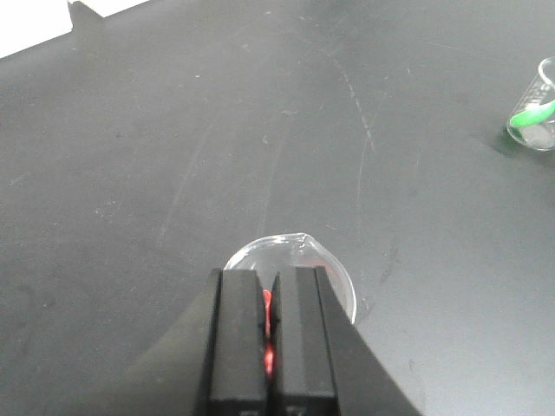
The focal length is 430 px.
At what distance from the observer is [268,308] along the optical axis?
3.95 inches

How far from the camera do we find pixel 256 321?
0.304 feet

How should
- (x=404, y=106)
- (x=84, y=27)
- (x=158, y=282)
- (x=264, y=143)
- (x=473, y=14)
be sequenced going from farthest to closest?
(x=473, y=14)
(x=84, y=27)
(x=404, y=106)
(x=264, y=143)
(x=158, y=282)

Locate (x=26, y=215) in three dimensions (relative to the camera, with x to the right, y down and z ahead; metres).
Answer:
(-0.161, 0.018, 0.286)

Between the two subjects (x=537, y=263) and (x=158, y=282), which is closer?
(x=158, y=282)

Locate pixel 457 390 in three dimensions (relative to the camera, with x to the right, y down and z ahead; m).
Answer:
(0.101, 0.108, 0.230)

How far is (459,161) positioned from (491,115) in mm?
71

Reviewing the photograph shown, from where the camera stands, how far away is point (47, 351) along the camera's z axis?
0.758 ft

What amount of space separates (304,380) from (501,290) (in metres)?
0.238

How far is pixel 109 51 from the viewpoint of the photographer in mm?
410

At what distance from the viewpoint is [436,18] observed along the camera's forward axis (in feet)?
1.541

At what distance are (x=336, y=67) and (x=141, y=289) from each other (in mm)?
270

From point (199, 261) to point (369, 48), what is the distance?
0.926ft

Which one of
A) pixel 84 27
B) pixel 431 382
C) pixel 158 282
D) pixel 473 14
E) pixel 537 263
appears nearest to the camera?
pixel 431 382

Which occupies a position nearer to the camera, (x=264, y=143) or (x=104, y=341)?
(x=104, y=341)

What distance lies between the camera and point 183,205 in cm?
29.7

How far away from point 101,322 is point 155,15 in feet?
1.100

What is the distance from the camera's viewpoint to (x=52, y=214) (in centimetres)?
28.8

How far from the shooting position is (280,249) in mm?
279

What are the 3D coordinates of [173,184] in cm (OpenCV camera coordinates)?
(-6.8, -0.3, 30.9)

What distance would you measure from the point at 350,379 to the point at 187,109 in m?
0.314

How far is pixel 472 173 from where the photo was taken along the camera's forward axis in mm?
328

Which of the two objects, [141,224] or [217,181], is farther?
[217,181]
